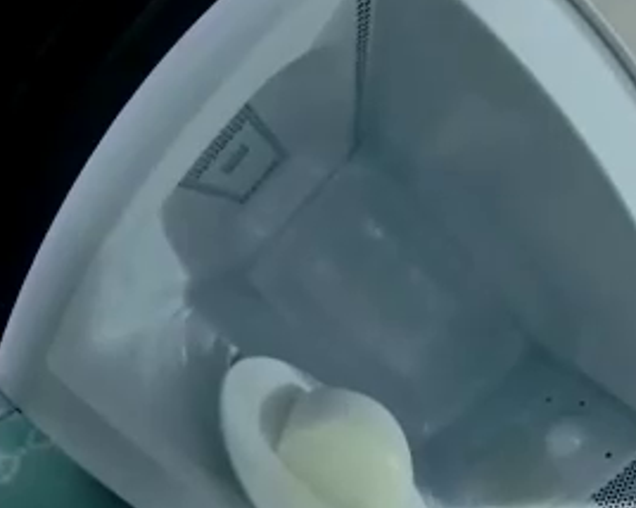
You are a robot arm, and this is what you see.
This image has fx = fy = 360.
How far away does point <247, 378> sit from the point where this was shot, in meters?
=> approx. 0.160 meters
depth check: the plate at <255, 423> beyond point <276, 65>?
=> yes
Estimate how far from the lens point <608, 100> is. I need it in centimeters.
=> approx. 9.6 centimeters
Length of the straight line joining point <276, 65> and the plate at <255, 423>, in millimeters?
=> approx. 135 millimeters
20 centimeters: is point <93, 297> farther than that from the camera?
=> no
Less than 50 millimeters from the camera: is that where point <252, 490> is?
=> no
